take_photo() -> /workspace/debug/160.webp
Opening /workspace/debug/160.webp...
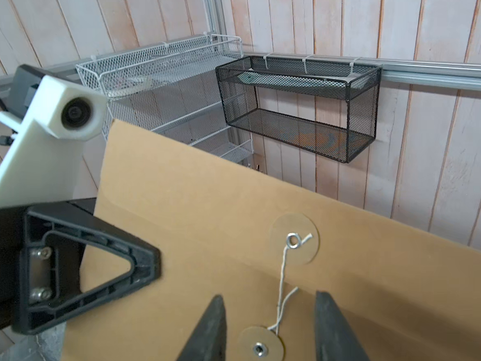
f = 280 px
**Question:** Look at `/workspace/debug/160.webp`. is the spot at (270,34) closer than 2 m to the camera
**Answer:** Yes

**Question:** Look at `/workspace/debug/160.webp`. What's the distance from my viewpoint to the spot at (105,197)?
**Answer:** 0.167 m

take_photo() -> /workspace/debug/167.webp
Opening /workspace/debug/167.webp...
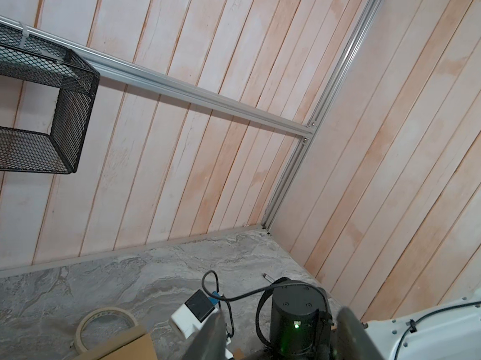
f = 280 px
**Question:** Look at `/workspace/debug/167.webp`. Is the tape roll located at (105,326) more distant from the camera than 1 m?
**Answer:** No

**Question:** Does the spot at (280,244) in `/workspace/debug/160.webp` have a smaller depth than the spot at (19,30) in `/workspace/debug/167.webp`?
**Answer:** Yes

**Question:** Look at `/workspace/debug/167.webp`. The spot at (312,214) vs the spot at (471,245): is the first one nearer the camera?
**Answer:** No

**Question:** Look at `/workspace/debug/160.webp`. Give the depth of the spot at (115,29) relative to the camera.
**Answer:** 0.610 m

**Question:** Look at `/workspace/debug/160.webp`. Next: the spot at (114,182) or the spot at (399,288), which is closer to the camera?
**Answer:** The spot at (399,288)

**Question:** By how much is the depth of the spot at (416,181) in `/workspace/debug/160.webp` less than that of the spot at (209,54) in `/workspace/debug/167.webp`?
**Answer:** 0.087 m

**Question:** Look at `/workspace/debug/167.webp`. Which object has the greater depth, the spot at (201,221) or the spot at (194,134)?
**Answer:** The spot at (201,221)

